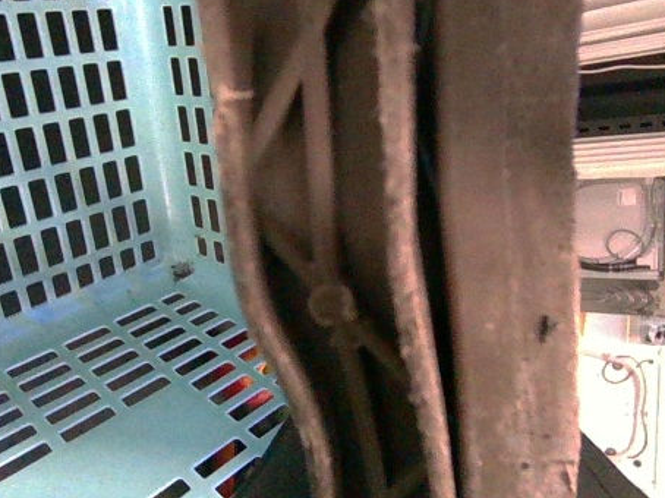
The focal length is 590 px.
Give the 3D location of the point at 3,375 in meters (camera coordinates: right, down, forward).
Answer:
(-0.169, 0.065, 0.309)

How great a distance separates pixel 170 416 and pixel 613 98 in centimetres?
67.7

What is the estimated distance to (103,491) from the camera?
0.248 meters

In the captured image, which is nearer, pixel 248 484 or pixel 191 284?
pixel 248 484

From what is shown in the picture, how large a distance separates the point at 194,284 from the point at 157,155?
8.4 centimetres

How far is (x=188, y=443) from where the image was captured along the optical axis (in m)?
0.268

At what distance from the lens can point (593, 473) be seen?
66 millimetres

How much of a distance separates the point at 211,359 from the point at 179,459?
6.5 centimetres

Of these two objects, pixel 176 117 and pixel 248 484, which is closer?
pixel 248 484

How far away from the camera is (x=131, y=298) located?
1.173 feet

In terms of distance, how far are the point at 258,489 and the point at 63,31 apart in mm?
295

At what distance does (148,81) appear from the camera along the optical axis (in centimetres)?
32.9

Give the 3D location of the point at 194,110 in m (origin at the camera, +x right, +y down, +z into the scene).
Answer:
(-0.078, -0.078, 0.330)

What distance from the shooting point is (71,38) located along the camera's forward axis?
0.973 feet

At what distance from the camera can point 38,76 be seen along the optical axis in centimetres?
29.1

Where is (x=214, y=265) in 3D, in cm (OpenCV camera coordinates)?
(-7.3, 1.0, 37.1)

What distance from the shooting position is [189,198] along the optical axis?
359mm

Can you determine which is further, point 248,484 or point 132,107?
point 132,107

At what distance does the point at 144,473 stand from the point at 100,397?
0.184 ft

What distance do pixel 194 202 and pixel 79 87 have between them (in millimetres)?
91

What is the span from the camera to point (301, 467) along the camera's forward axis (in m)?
0.067
